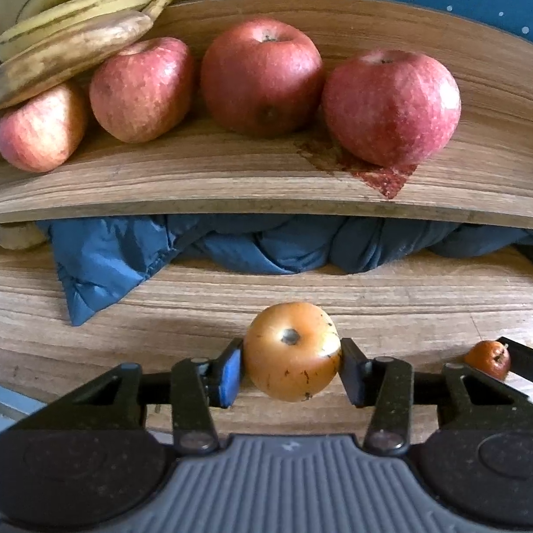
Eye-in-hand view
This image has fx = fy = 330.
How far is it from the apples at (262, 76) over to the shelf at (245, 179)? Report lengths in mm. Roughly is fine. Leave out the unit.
50
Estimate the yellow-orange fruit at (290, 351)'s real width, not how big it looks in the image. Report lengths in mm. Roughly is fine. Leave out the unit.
38
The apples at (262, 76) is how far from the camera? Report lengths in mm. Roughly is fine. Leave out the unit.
129
